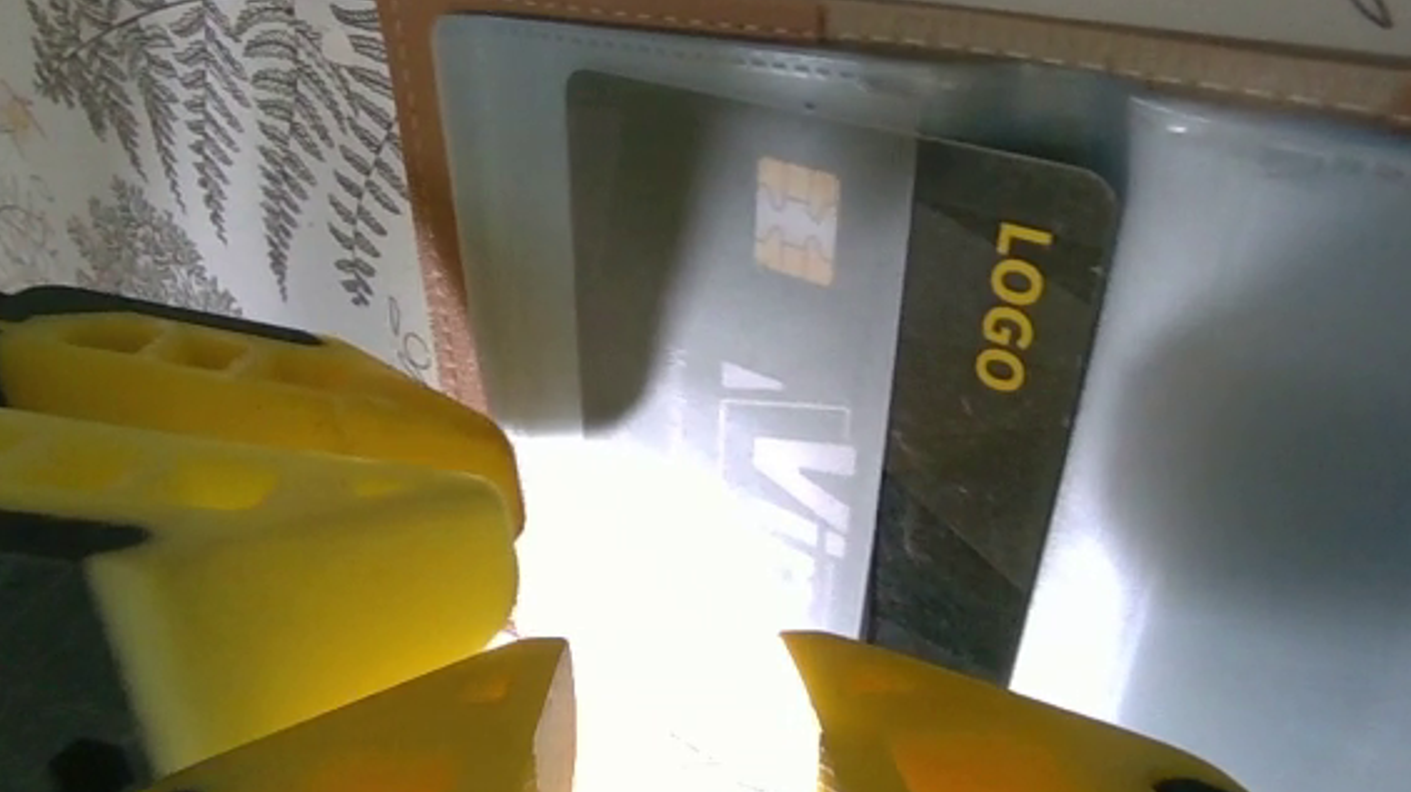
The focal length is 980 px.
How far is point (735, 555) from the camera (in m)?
0.121
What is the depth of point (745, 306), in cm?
10.4
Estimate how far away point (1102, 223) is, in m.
0.079
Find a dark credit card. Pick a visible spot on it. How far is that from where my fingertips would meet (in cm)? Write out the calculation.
Where the fingertips would meet: at (676, 680), depth: about 9.3 cm
Dark credit card: at (1015, 233), depth: about 8.3 cm
Ahead = object depth - fingertip depth = 8.3 - 9.3 = -1.0 cm
Right of the fingertips: about 2.9 cm
Down from the fingertips: about -4.2 cm
Distance = sqrt(ahead^2 + right^2 + down^2) = sqrt((-1.0)^2 + 2.9^2 + (-4.2)^2) = 5.2 cm
